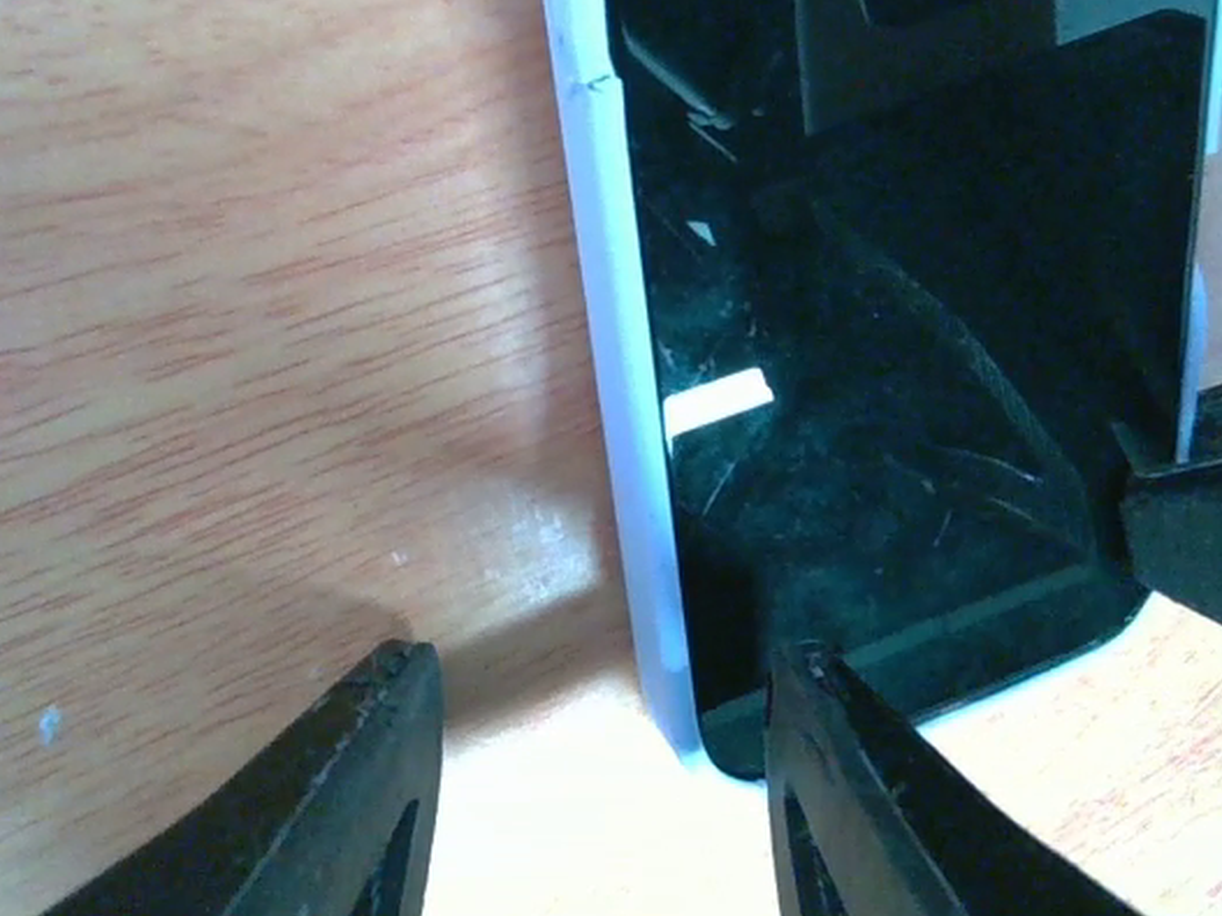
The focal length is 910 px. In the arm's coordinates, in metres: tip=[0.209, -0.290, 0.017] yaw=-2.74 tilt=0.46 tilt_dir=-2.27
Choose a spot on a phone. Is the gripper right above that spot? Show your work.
Phone: pixel (891, 68)
Where the gripper would land: (572, 647)
Gap right in the image: about 0.028 m
Gap up in the image: about 0.062 m
Image right, in the arm's axes = (cos(yaw), sin(yaw)) = (cos(-2.74), sin(-2.74)) = (-0.920, -0.391)
Image up, in the arm's axes = (-sin(yaw), cos(yaw)) = (0.391, -0.920)
Move = gap right * image right + gap up * image up = 0.028 * (-0.920, -0.391) + 0.062 * (0.391, -0.920) = (-0.002, -0.068) m
Goal = tip + move = (0.209, -0.290) + (-0.002, -0.068) = (0.207, -0.358) m
Distance to move = sqrt((-0.002)^2 + (-0.068)^2) = 0.068 m
Lined up (within 0.02 m)? 0.068 >= 0.02, so no
